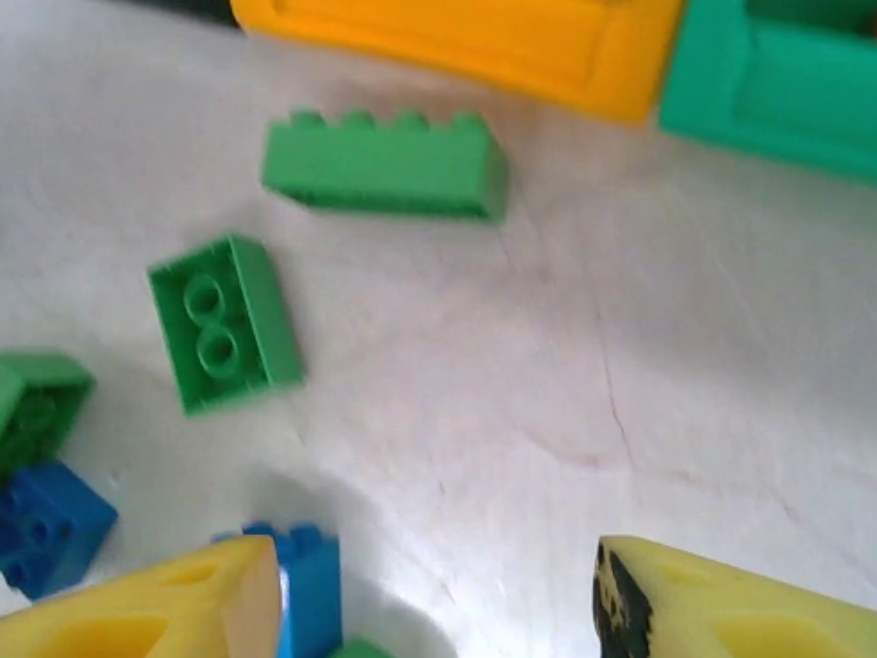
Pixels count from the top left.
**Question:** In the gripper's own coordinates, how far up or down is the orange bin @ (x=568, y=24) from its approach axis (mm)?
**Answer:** 60 mm up.

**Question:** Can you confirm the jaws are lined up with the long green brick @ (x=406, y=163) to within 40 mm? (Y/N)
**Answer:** Y.

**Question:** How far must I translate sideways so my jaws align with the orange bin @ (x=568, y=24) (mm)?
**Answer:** 32 mm to the right.

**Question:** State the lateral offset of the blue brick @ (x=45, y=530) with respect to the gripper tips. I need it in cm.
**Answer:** 12.4 cm to the left.

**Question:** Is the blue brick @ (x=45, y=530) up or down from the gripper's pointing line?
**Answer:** Down.

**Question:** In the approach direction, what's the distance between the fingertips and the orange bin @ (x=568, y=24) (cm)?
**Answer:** About 10.8 cm.

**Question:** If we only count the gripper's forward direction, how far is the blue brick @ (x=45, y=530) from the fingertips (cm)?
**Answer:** About 10.2 cm.

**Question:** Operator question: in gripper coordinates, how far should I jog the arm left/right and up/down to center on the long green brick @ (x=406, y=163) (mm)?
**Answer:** 7 mm to the left, 25 mm up.

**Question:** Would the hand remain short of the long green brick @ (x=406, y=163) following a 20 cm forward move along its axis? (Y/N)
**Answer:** N.

